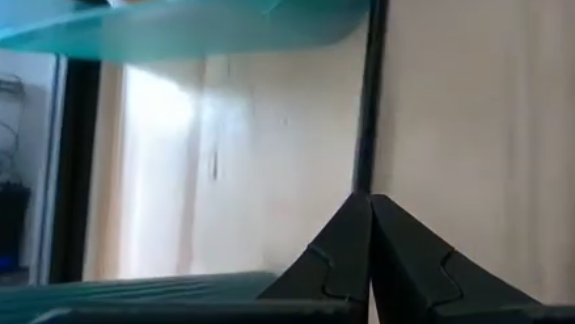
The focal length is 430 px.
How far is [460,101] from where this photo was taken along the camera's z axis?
0.400 ft

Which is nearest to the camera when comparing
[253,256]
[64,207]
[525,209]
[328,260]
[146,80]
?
[328,260]

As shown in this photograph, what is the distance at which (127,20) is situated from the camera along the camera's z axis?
5.39 inches

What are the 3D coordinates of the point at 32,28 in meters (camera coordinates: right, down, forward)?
(-0.091, -0.048, 0.161)

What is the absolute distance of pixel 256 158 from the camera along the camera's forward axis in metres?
0.176

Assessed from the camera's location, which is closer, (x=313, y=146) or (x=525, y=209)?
(x=525, y=209)

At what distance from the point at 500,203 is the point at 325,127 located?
6.6 centimetres

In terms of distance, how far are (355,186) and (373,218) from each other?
5.4 cm

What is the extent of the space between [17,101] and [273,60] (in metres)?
2.964

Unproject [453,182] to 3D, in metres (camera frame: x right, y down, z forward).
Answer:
(0.050, 0.006, 0.123)

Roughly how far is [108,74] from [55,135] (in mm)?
45

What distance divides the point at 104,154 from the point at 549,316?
0.837 ft

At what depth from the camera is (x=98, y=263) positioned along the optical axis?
0.252 meters

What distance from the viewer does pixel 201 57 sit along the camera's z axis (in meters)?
0.202

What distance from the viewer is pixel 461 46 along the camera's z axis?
0.401 ft

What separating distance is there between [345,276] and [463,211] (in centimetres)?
7.0

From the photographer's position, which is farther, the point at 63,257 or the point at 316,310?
the point at 63,257

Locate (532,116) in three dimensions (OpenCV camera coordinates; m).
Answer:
(0.067, -0.013, 0.109)

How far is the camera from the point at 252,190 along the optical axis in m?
0.177

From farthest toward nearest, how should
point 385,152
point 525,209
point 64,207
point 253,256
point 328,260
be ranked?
1. point 64,207
2. point 253,256
3. point 385,152
4. point 525,209
5. point 328,260

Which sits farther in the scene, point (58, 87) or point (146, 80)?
point (58, 87)

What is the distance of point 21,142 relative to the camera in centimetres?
257.6

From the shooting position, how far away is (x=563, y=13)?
10.4 cm
